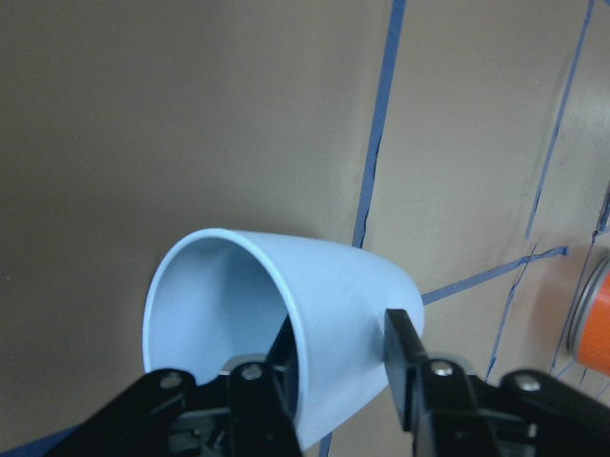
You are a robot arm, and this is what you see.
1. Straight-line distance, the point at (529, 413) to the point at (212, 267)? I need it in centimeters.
As the crow flies, the point at (529, 413) to the point at (212, 267) is 13.1 cm.
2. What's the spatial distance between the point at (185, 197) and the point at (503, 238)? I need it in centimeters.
Going straight from the point at (185, 197) to the point at (503, 238) covers 29.0 cm.
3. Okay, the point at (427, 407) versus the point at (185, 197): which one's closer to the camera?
Between the point at (185, 197) and the point at (427, 407), the nearer to the camera turns out to be the point at (427, 407).
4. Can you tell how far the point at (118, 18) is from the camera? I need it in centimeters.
Seen from the camera, the point at (118, 18) lies at a depth of 15.7 cm.
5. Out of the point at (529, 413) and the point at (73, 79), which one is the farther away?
Of the point at (529, 413) and the point at (73, 79), the more distant from the viewpoint is the point at (73, 79).
